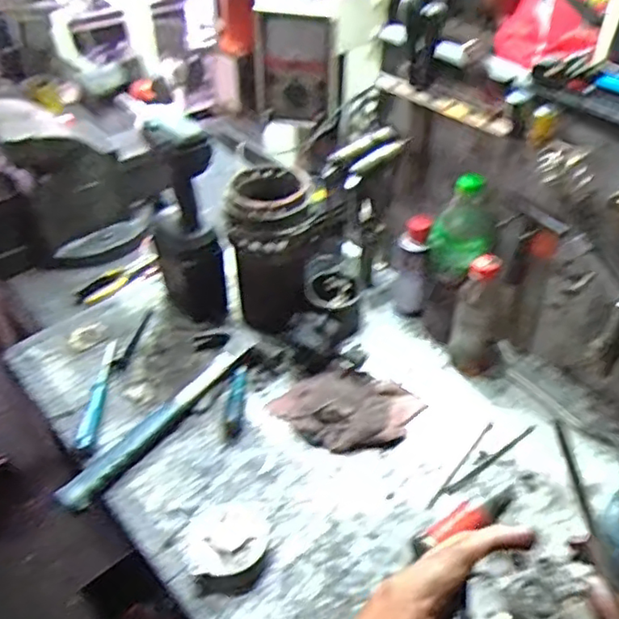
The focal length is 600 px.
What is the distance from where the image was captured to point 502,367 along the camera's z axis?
0.888 meters

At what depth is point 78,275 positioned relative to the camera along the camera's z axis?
1.078 meters

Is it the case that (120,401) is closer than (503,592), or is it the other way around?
(503,592)

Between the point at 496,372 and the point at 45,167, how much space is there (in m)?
0.801

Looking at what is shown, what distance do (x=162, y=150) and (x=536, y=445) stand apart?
624 mm

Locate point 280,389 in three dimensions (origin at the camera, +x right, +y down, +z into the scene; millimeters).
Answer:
(-41, 114, 863)

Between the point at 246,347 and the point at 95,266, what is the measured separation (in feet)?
1.281

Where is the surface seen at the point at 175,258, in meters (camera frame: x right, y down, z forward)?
(-0.203, -0.078, 0.912)

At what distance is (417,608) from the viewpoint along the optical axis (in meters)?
0.352

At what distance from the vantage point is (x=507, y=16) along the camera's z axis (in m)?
1.744

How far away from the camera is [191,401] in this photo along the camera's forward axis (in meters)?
0.830

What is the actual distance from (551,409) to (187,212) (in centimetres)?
57.8

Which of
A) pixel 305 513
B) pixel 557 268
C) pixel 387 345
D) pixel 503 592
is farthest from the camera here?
pixel 387 345

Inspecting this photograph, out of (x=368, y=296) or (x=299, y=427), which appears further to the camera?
(x=368, y=296)

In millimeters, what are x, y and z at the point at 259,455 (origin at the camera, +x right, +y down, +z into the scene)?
(-64, 188, 782)

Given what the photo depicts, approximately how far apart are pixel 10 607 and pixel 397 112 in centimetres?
145.8

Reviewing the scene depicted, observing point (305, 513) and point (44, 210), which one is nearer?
point (305, 513)

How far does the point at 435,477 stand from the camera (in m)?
0.752

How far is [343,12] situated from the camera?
139.5cm

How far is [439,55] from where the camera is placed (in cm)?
75.0

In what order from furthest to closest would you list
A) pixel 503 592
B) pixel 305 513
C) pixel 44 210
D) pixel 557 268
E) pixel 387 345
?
1. pixel 44 210
2. pixel 387 345
3. pixel 557 268
4. pixel 305 513
5. pixel 503 592

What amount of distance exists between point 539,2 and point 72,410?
1594mm

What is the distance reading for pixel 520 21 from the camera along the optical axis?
5.498 feet
